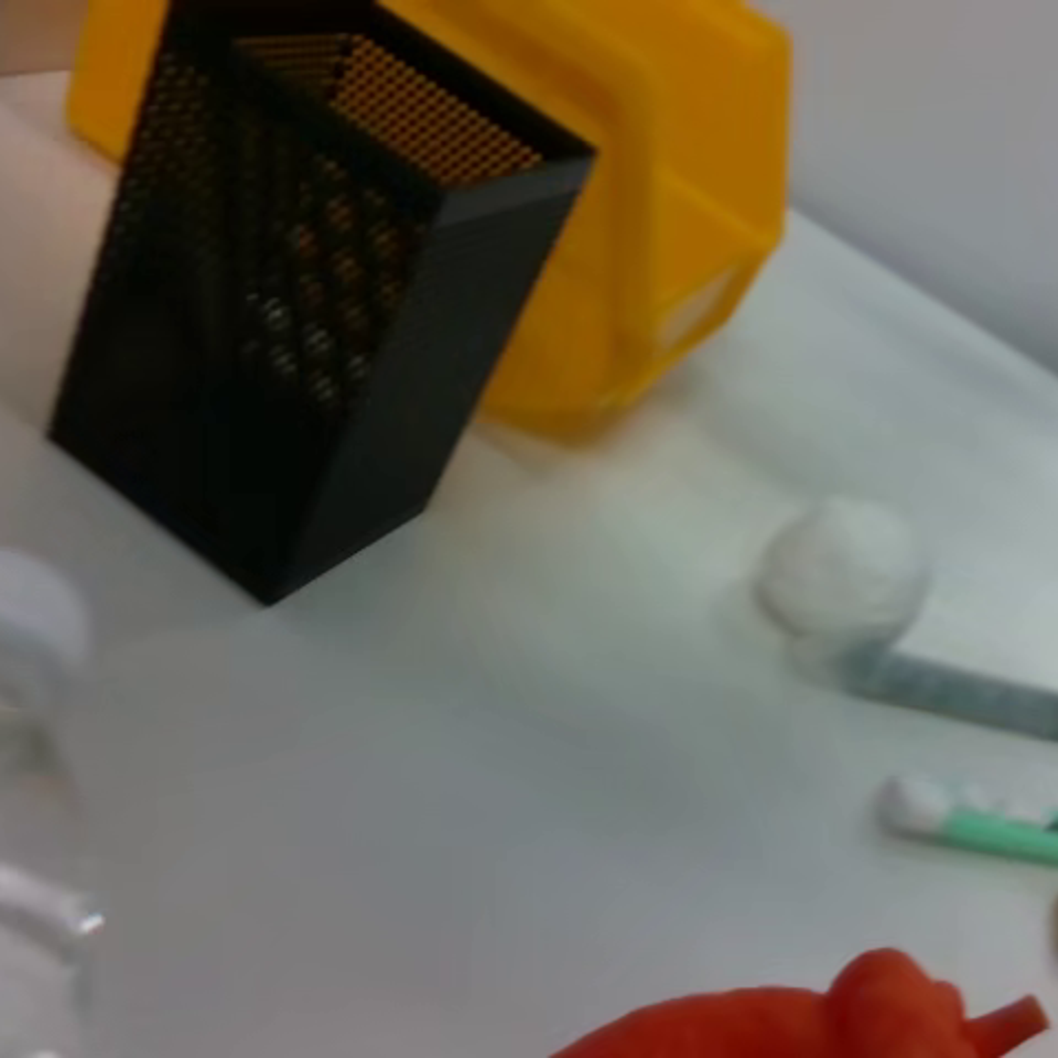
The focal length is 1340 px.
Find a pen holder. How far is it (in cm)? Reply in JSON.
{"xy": [340, 214], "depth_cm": 26.6}
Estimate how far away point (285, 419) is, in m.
0.290
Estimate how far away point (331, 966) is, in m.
0.247
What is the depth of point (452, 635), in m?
0.333
